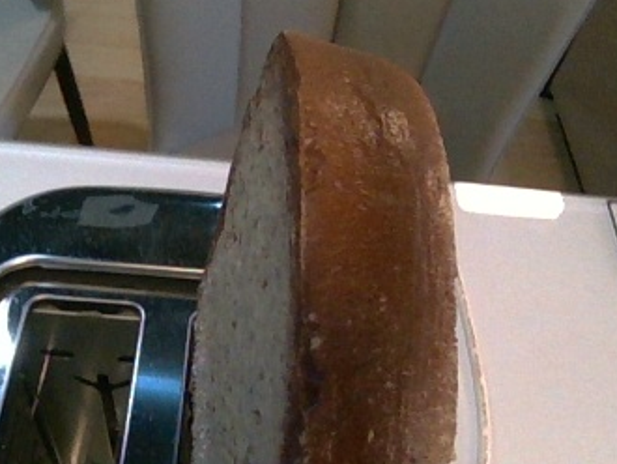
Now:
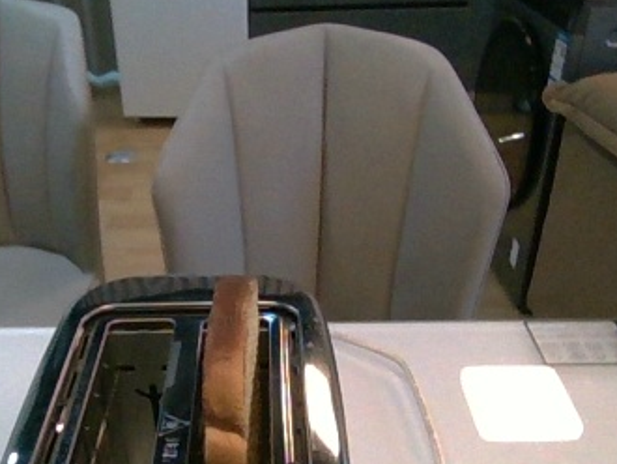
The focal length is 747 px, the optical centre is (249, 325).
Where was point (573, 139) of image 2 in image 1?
out of view
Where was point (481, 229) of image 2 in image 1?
[554, 29]
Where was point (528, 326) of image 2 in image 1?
[611, 208]
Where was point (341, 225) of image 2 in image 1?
out of view
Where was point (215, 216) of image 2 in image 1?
out of view
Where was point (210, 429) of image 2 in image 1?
out of view
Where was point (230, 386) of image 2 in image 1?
out of view
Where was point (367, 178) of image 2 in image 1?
out of view
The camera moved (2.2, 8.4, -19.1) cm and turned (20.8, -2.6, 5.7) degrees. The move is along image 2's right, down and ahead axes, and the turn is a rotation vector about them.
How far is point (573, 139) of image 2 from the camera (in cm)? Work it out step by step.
Same point in image 1: out of view, so can't triangulate
Depth ≈ 171.5 cm
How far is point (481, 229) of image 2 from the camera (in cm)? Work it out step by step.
Same point in image 1: (554, 29)
Lens distortion: small
Without the rotation = (554, 29) rotated by (-20.8, 2.6, -5.7) degrees = (553, 283)
Disparity in x = 553 − 481 = 72 px
Pixels from centre = 553 − 249 = 304 px
Depth = (focal length × move right − pixels from centre × move ahead) / disparity = (747 × 2.2 − 304 × (-19.1)) / 72 = (1643.4 − (-5806.4)) / 72 = 7449.8 / 72 = 103.5 cm
